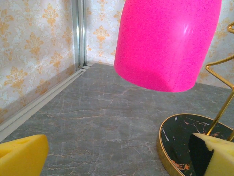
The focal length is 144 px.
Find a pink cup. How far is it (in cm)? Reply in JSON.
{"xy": [168, 40], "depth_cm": 10.1}
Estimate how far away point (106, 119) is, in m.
0.28
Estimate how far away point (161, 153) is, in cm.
21.3
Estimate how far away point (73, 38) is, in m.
0.50
